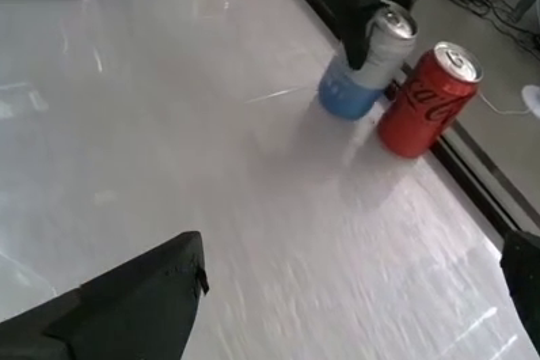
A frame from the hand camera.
How much approach distance remains between the fingertips and the silver-and-blue soda can at pixel (350, 86)? No need to be exact. Answer in a sentence.
I'd say 37cm.
How much approach distance remains between the fingertips and the red soda can at pixel (440, 86)? No need to be exact. Answer in a sentence.
I'd say 33cm.
Is the red soda can at pixel (440, 86) left or right of the gripper, and by how much? No need to be exact. Tell me briefly.
Close to 11cm right.
